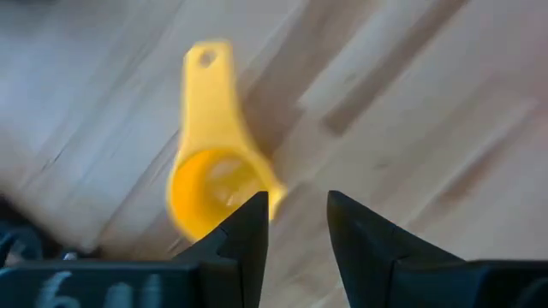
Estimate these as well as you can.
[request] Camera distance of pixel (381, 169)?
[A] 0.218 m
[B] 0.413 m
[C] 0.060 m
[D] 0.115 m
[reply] A
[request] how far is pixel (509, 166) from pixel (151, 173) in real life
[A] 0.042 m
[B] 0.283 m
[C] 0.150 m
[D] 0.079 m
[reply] B
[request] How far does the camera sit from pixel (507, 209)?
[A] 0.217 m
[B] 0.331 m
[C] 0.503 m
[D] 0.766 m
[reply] A
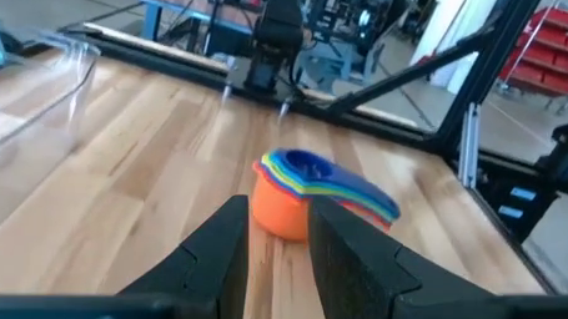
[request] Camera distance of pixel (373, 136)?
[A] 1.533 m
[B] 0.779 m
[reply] B
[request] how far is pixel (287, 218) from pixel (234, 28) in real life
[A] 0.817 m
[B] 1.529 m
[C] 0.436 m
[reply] B
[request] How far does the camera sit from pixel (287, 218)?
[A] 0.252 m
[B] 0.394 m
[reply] B
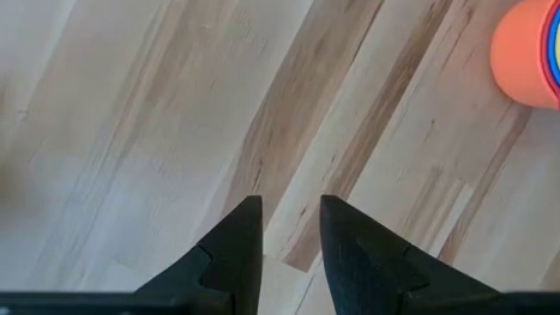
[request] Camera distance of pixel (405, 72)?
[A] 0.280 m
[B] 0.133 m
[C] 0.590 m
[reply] A
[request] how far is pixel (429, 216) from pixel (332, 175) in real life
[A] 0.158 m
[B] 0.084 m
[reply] B
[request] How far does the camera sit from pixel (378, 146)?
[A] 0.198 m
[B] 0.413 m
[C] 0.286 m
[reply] C
